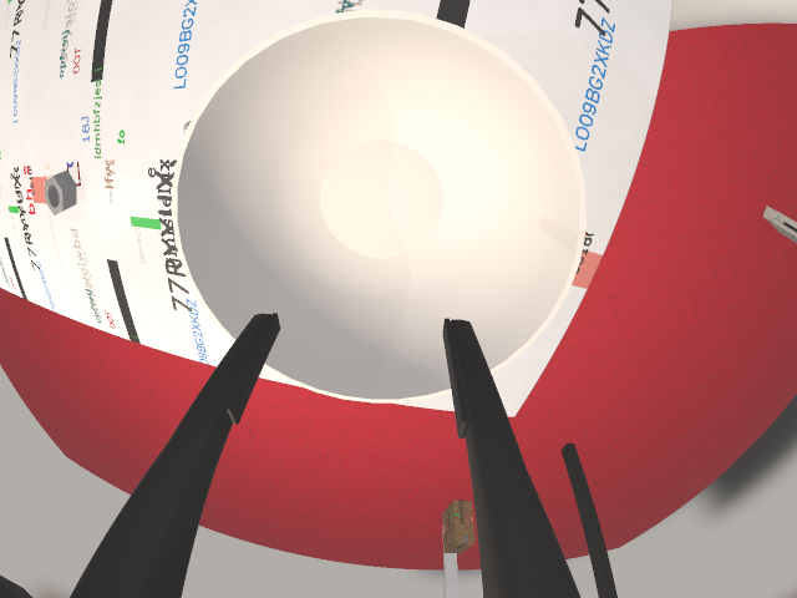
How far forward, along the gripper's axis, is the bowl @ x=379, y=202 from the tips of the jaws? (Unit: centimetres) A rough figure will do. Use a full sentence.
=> For the fingertips to be even with the bowl @ x=379, y=202, the arm must advance 11 cm.
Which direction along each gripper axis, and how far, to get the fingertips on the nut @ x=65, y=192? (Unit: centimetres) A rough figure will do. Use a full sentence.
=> Relative to the jaws and in their own frame, the nut @ x=65, y=192 is 26 cm to the left, 4 cm up and 10 cm forward.
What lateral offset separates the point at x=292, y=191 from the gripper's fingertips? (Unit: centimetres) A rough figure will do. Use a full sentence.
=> The side offset from the fingertips to the point at x=292, y=191 works out to 5 cm to the left.
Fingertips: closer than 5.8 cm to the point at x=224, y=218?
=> no
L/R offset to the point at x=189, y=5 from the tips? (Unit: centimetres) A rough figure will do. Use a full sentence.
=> Laterally, the point at x=189, y=5 lies away from the gripper tips by 11 cm to the left.
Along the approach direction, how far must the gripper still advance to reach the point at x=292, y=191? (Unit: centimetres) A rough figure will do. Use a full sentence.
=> The gripper's remaining advance to be level with the point at x=292, y=191 is 10 cm.
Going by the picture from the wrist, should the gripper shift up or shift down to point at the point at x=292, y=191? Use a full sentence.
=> For the fingers to point right at the point at x=292, y=191, the wrist-cam view says move up.
